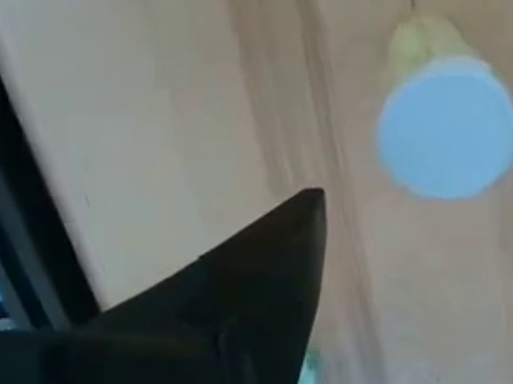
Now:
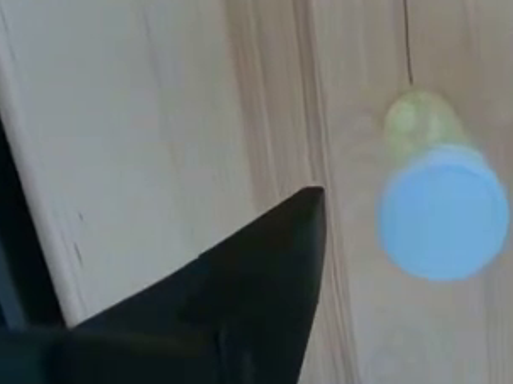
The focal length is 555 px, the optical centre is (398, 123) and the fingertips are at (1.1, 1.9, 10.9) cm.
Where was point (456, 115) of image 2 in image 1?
[462, 38]
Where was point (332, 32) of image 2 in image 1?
out of view
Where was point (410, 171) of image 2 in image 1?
[414, 84]
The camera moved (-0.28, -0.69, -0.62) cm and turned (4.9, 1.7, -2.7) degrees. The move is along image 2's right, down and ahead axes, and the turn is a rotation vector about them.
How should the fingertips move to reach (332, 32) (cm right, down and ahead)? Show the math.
In image 1: out of view, so can't triangulate
Depth ≈ 15.9 cm
Right of the camera = (x - centre x) · depth / focal length = (332 - 398) · 15.9 / 555 = -1.9 cm
Down from the camera = (y - centre y) · depth / focal length = (32 - 123) · 15.9 / 555 = -2.6 cm
From the fingertips = (right, down, depth) - fingertips = (-1.9, -2.6, 15.9) - (1.1, 1.9, 10.9) = (-3.0, -4.5, 5.0) cm
Between the fingers? no
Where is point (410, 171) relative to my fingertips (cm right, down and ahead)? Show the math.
In image 1: (414, 84)
Lens distortion: small
Without the rotation = (414, 84) rotated by (-4.9, -1.7, 2.7) degrees = (398, 132)
Disparity in y = 132 - 171 = -39 px
Pixels from centre = 132 - 123 = 9 px
Depth = (focal length · move down - pixels from centre · move ahead) / disparity = (555 · (-0.69) - 9 · (-0.62)) / (-39) = (-382.95 - (-5.58)) / (-39) = -377.37 / (-39) = 9.7 cm
Right of the camera = (x - centre x) · depth / focal length = (410 - 398) · 9.7 / 555 = 0.2 cm
Down from the camera = (y - centre y) · depth / focal length = (171 - 123) · 9.7 / 555 = 0.8 cm
From the fingertips = (right, down, depth) - fingertips = (0.2, 0.8, 9.7) - (1.1, 1.9, 10.9) = (-0.9, -1.1, -1.2) cm
Between the fingers? maybe
